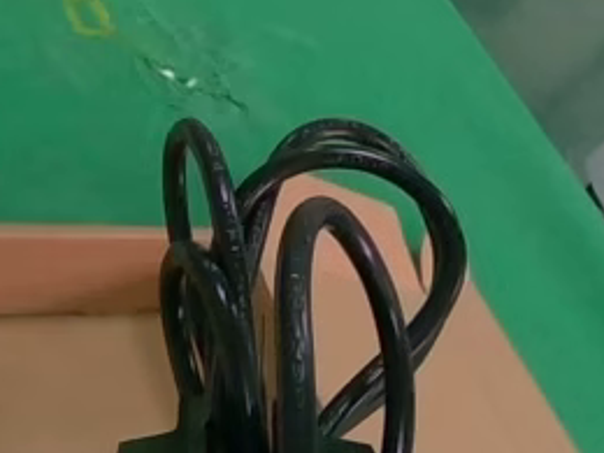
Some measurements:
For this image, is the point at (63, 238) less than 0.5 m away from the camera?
Yes
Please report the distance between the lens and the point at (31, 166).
Its depth is about 0.437 m.
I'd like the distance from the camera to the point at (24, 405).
Somewhere near 0.358 m.
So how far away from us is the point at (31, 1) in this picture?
0.513 m.
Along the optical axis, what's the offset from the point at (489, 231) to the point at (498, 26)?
The point at (498, 26) is 2.497 m farther back.
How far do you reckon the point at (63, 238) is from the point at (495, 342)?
It's about 0.307 m.
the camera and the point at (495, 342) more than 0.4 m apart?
Yes
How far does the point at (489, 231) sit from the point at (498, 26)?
Just about 2.645 m.
